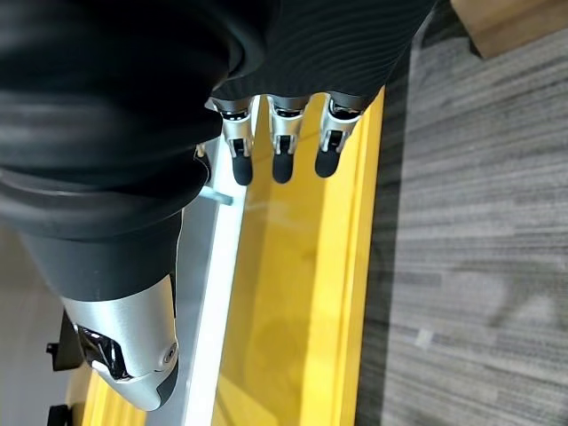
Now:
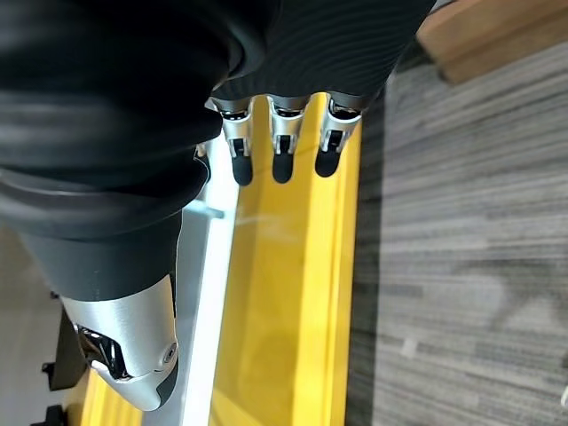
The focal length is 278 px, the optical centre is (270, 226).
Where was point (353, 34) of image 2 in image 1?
on the gripper
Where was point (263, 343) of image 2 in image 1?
[271, 329]
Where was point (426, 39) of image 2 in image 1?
[459, 7]
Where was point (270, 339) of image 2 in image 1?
[278, 325]
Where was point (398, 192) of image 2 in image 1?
[418, 175]
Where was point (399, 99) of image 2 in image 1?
[424, 75]
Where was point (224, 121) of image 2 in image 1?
on the gripper
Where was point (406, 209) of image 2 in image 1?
[426, 194]
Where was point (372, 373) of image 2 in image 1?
[383, 363]
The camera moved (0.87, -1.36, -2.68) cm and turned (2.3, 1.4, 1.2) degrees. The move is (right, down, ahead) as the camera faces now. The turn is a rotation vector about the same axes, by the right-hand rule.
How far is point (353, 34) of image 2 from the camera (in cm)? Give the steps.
In image 1: it moves with the camera, so can't triangulate
Depth ≈ 7.5 cm
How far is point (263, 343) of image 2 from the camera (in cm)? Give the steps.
In image 1: (271, 329)
Lens distortion: small
Corrected for the turn = (271, 329) rotated by (-2.3, -1.4, -1.2) degrees = (266, 342)
Parallax in x = 266 - 263 = 3 px, too small to triangulate
Depth ≈ 64.5 cm
